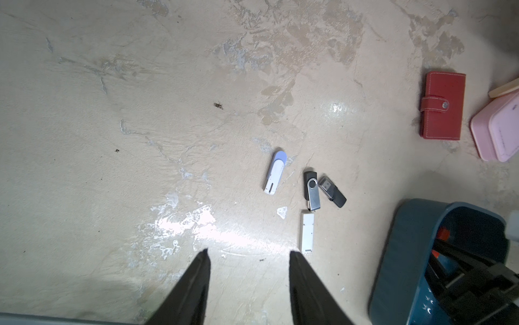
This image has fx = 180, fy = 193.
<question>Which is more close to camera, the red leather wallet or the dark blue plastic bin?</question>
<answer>Looks like the dark blue plastic bin.</answer>
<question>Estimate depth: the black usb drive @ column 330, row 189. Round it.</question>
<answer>About 28 cm.</answer>
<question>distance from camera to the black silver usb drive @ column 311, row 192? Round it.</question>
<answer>27 cm or so.</answer>
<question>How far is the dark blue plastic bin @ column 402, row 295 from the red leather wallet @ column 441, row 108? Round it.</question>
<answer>My estimate is 28 cm.</answer>
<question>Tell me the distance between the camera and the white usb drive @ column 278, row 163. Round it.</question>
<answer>Its depth is about 25 cm.</answer>
